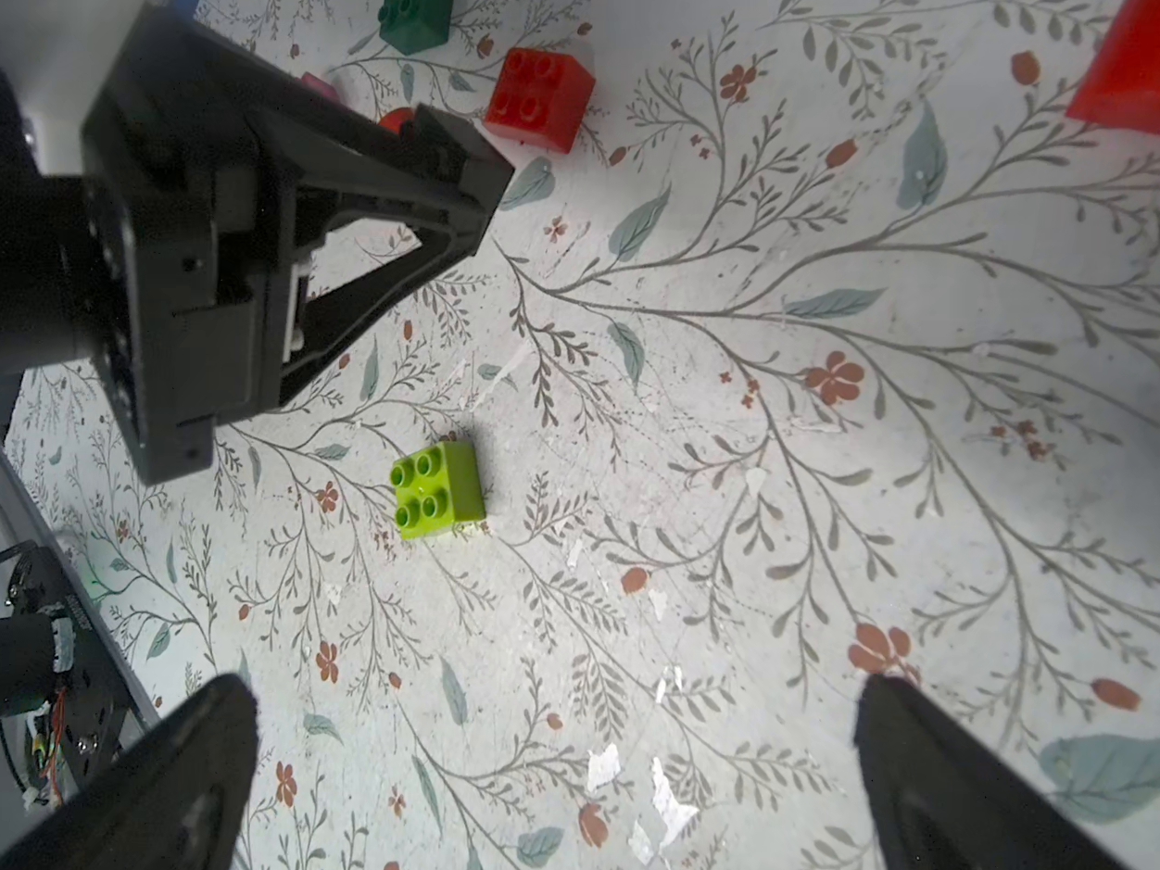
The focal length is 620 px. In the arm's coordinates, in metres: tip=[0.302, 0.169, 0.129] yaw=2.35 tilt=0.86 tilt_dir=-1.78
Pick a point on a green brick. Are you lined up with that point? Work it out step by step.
Green brick: at (434, 479)
Where the gripper would land if it went straight down: (779, 611)
Offset right in the picture: about -0.133 m
Offset up in the picture: about 0.040 m
Picture right, in the arm's axes = (cos(yaw), sin(yaw)) = (cos(2.35), sin(2.35)) = (-0.703, 0.711)
Picture up, in the arm's axes = (-sin(yaw), cos(yaw)) = (-0.711, -0.703)
Move = offset right * picture right + offset up * picture up = -0.133 * (-0.703, 0.711) + 0.040 * (-0.711, -0.703) = (0.065, -0.123) m
Goal = tip + move = (0.302, 0.169) + (0.065, -0.123) = (0.367, 0.046) m
Length of the move = sqrt(0.065^2 + (-0.123)^2) = 0.139 m
Lined up (within 0.02 m)? 0.139 >= 0.02, so no
